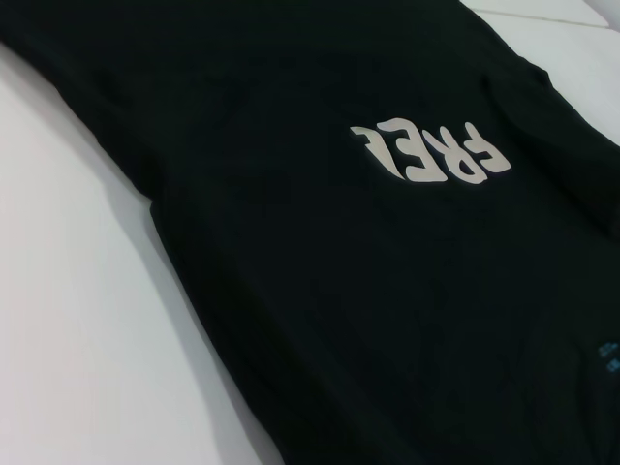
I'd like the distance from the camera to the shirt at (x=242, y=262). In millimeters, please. 252 mm
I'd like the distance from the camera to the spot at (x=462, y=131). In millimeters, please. 438 mm
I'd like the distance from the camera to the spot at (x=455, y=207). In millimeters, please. 364 mm
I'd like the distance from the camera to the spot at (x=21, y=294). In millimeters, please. 224 mm
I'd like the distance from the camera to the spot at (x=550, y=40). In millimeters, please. 700 mm
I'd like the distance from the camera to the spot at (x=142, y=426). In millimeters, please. 213 mm
